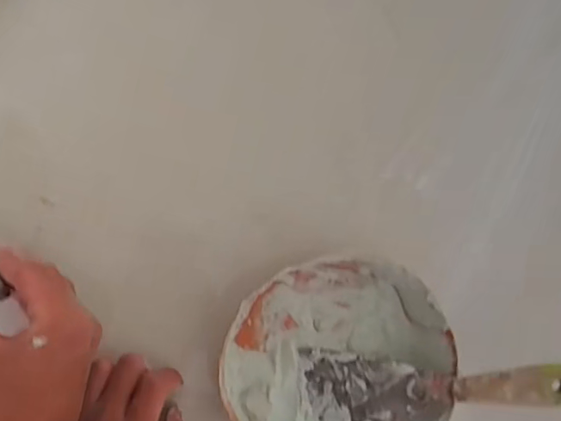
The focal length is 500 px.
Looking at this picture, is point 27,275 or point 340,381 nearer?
point 27,275

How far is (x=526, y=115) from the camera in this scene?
481 mm

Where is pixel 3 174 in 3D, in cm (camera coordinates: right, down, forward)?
(-20.6, -2.6, 35.7)

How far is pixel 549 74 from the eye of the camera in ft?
1.603

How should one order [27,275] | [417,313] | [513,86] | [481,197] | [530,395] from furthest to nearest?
1. [513,86]
2. [481,197]
3. [417,313]
4. [530,395]
5. [27,275]

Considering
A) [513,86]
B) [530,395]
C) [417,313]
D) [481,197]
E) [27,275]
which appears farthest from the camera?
[513,86]

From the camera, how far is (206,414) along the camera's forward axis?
392mm

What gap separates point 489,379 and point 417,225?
136 millimetres

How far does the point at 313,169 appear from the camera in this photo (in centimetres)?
43.7

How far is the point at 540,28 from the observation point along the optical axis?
1.649 feet

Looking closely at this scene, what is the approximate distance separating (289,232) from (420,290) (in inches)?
4.72

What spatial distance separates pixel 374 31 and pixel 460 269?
214mm

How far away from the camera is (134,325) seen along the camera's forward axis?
0.410 metres

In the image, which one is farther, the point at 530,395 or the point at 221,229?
the point at 221,229

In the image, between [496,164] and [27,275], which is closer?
[27,275]

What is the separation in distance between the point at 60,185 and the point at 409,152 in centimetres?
28.8

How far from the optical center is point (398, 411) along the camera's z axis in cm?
37.3

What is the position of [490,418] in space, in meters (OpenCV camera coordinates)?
(0.195, 0.196, 0.460)

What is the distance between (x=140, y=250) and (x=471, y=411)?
1.120 ft

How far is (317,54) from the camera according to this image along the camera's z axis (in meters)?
0.440

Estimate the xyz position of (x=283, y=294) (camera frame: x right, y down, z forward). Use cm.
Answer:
(0.2, 6.9, 39.4)

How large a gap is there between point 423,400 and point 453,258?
0.127 meters

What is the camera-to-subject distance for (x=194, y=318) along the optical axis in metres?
0.426
